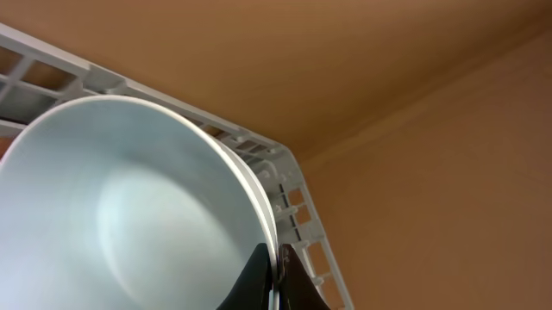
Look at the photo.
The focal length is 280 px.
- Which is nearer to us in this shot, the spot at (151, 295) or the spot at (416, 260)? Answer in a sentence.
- Of the spot at (151, 295) and the spot at (416, 260), the lower depth value goes to the spot at (151, 295).
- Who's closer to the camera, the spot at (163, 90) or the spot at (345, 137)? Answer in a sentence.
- Of the spot at (163, 90) and the spot at (345, 137), the one in front from the camera's view is the spot at (163, 90).
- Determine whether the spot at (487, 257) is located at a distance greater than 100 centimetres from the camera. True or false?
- False.
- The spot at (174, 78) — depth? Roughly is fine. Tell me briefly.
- The spot at (174, 78) is at a depth of 27 centimetres.
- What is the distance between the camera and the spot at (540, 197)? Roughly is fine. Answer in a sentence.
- The spot at (540, 197) has a depth from the camera of 42 centimetres.
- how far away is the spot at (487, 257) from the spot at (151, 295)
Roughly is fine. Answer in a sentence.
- Measured in 3D, the distance from the spot at (151, 295) to the spot at (487, 257) is 51 centimetres.
